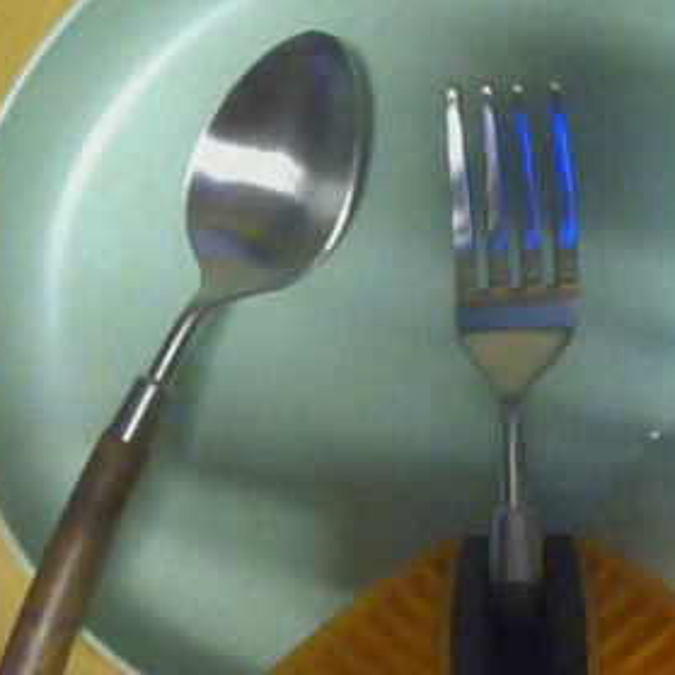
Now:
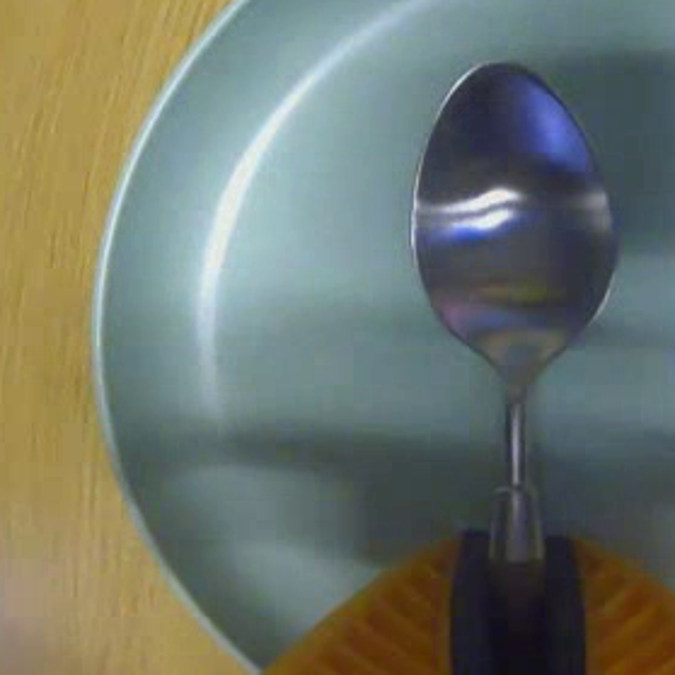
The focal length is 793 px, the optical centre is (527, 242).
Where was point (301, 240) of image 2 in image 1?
[139, 203]
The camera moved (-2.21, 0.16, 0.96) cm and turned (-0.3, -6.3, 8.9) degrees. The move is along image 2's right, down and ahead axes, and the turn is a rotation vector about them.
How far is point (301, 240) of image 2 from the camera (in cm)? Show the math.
In image 1: (139, 203)
Lens distortion: too large to triangulate
Depth by eye: about 16.7 cm
